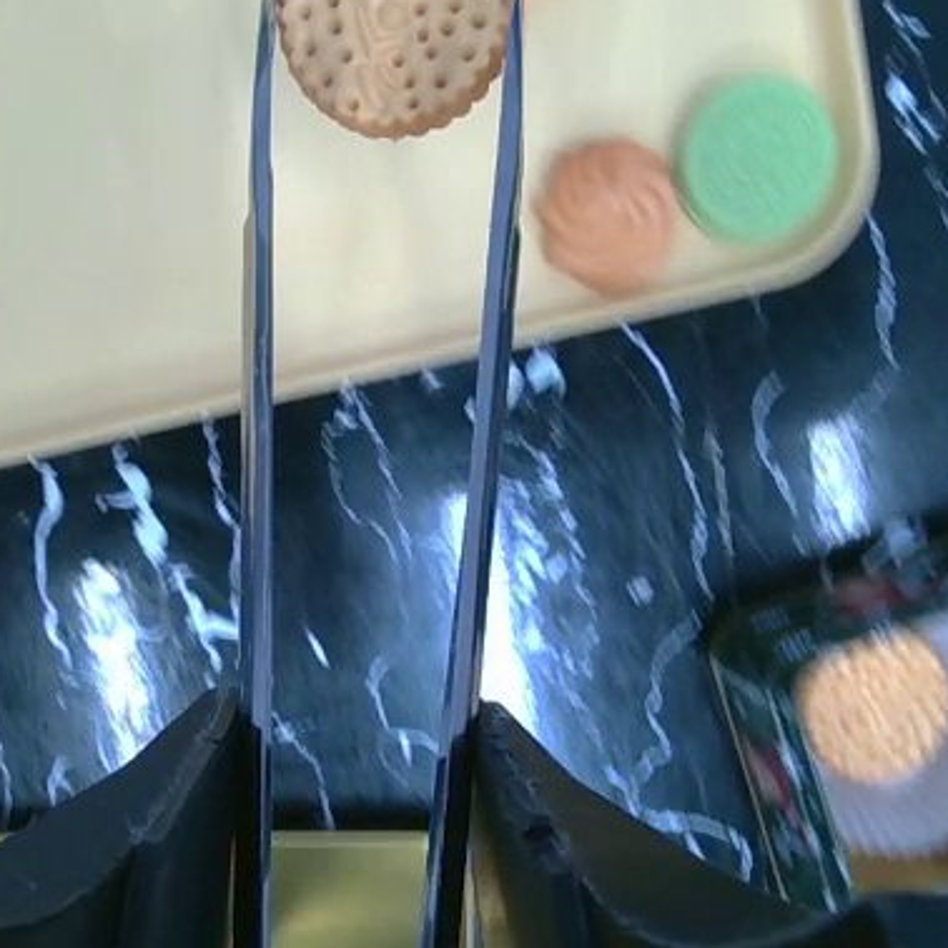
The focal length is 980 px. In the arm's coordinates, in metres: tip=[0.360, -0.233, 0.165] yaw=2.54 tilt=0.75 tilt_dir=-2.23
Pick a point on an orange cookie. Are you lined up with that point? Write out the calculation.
Orange cookie: at (395, 61)
Spot straight below the gripper: (338, 601)
Gap right in the picture ≈ 0.008 m
Gap up in the picture ≈ 0.122 m
Picture right, in the arm's axes = (cos(yaw), sin(yaw)) = (cos(2.54), sin(2.54)) = (-0.824, 0.566)
Picture up, in the arm's axes = (-sin(yaw), cos(yaw)) = (-0.566, -0.824)
Move = gap right * picture right + gap up * picture up = 0.008 * (-0.824, 0.566) + 0.122 * (-0.566, -0.824) = (-0.076, -0.096) m
New position = tip + move = (0.360, -0.233) + (-0.076, -0.096) = (0.284, -0.329) m
Length of the move = sqrt((-0.076)^2 + (-0.096)^2) = 0.122 m
Lined up (within 0.02 m)? 0.122 >= 0.02, so no
